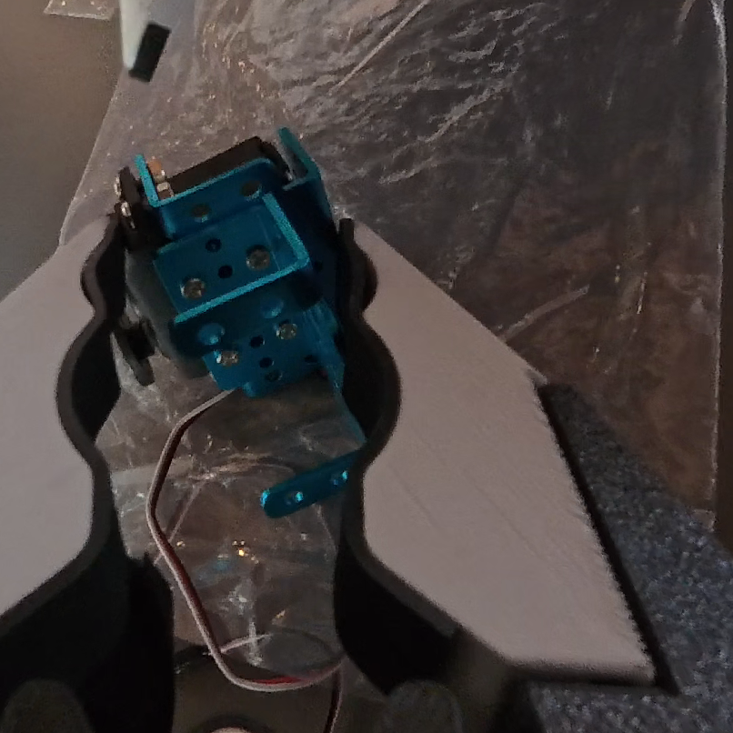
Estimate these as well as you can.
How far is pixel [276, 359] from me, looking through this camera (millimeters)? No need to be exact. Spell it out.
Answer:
one hundred forty-nine millimetres
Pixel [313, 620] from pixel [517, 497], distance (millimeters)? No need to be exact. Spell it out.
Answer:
eighty-seven millimetres
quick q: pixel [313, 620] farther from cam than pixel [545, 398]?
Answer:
yes
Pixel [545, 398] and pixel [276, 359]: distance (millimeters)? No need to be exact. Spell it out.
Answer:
sixty-six millimetres
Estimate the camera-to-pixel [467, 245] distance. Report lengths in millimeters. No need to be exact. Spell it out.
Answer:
one hundred seventy-seven millimetres
